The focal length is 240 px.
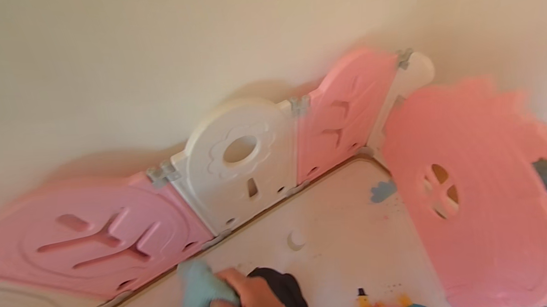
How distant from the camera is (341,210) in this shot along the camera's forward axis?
3.215 ft

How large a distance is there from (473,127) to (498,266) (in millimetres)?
327

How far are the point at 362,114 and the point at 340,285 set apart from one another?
62.5 cm

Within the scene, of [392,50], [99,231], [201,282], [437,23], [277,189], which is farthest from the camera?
[277,189]

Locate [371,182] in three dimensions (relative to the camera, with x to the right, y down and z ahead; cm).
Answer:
(43.2, 13.0, 104.8)

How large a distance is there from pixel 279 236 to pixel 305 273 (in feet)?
0.535

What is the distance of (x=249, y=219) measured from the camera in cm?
99.0

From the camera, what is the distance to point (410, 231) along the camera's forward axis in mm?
895

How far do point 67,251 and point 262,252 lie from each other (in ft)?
1.960

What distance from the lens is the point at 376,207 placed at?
97.8cm

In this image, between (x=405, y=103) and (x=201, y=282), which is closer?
(x=201, y=282)

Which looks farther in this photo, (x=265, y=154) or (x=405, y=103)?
(x=405, y=103)

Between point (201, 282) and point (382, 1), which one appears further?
point (382, 1)

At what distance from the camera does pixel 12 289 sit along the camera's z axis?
1.867 ft

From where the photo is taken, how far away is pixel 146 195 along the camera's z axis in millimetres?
578

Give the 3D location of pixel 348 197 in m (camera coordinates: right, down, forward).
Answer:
(0.321, 0.188, 1.015)

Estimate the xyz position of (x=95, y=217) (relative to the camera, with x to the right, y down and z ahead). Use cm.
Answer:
(-40.6, 14.6, 54.6)

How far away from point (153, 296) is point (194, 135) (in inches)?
27.38

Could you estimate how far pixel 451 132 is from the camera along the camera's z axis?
635mm

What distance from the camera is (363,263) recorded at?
2.824 feet

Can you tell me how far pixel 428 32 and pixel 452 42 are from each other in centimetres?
7.4

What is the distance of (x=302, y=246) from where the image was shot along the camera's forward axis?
91.8 centimetres

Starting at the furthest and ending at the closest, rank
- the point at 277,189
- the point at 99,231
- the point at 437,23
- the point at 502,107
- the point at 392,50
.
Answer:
the point at 277,189
the point at 392,50
the point at 437,23
the point at 99,231
the point at 502,107
